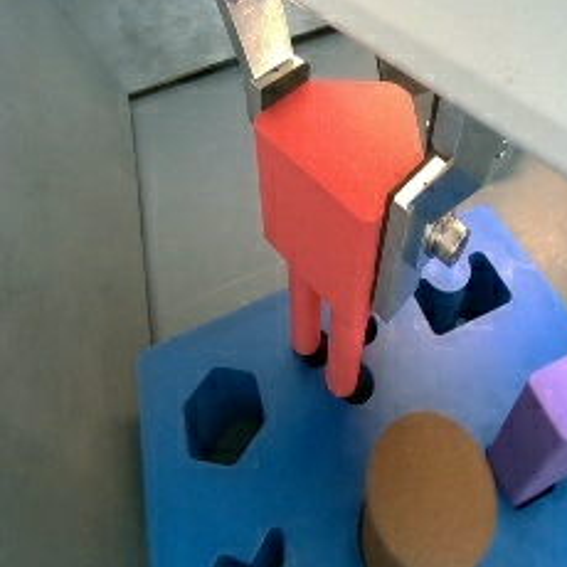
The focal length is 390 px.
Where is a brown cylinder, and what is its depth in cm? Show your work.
Pixel: (430, 509)
Endpoints: (366, 504), (493, 520)
Apparent size = sqrt((493 - 366)**2 + (520 - 504)**2) = 128 px
Physical size ~ 3.9 cm
Distance = focal length * physical size / apparent size = 390 * 3.9 / 128 = 11.9 cm
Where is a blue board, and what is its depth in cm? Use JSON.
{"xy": [565, 558], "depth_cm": 15.5}
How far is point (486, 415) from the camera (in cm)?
18.5
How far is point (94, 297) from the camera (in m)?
0.257
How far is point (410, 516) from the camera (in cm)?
12.0
